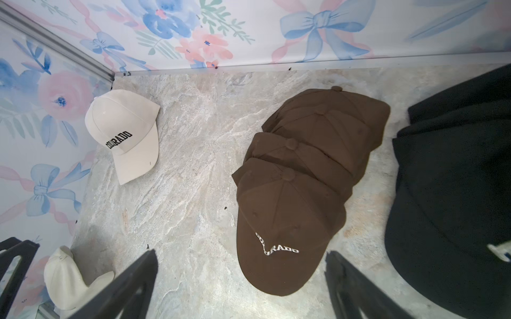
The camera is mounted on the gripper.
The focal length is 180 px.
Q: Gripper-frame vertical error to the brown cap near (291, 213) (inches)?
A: Down: 2.5 in
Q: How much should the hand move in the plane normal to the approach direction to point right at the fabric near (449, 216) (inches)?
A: Right: 10.4 in, down: 3.0 in
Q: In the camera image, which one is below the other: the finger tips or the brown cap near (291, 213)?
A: The finger tips
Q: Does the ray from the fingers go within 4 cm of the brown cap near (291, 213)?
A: No
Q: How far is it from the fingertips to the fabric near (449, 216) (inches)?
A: 11.8 in
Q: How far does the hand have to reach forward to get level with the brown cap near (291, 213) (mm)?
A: 105 mm
